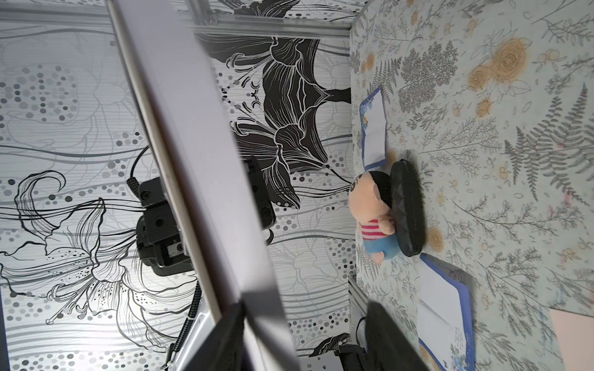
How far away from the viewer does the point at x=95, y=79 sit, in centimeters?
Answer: ~68.5 cm.
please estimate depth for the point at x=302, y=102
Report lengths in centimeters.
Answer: ~78.4 cm.
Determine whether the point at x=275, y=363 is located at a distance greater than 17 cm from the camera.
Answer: Nope.
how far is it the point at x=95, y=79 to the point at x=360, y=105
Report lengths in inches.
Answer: ~27.6 in.
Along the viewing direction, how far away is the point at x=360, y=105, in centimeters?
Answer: ~67.1 cm.
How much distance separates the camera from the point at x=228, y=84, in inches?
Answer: ~29.2 in.
